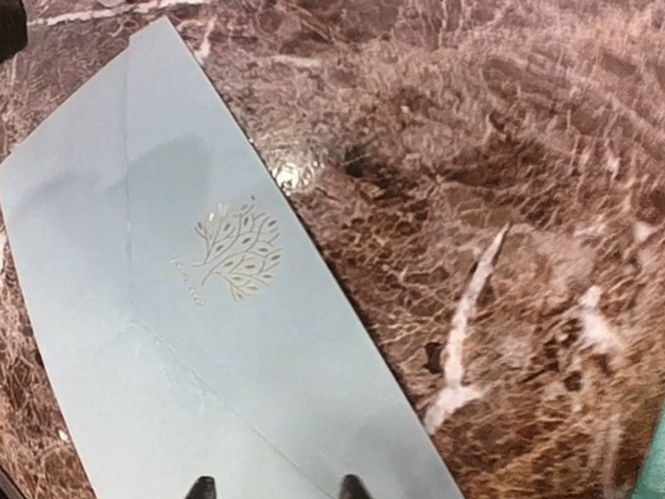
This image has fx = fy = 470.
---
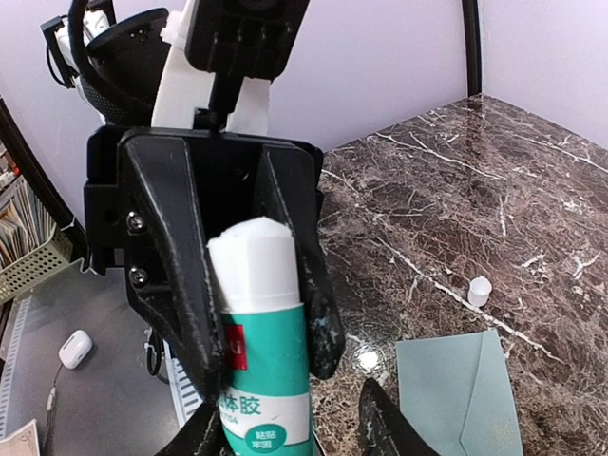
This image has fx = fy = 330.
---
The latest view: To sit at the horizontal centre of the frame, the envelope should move left.
